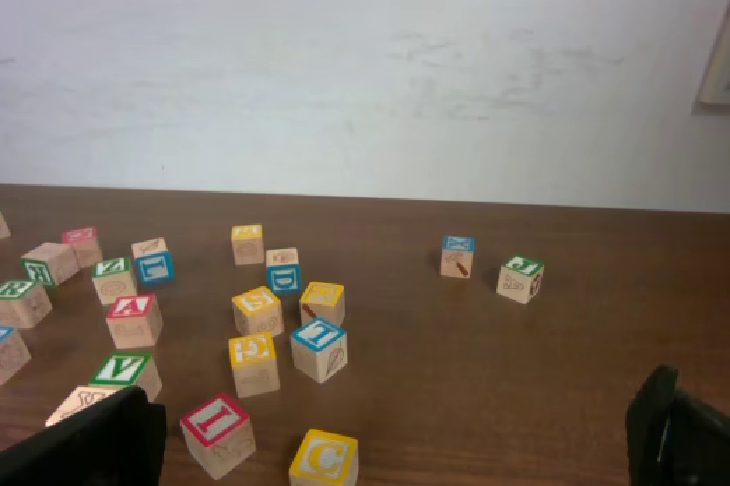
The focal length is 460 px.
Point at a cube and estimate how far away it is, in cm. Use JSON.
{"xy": [217, 428], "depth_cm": 26.0}
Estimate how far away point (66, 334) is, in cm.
37.6
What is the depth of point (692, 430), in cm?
7.5
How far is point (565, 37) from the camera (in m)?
0.509
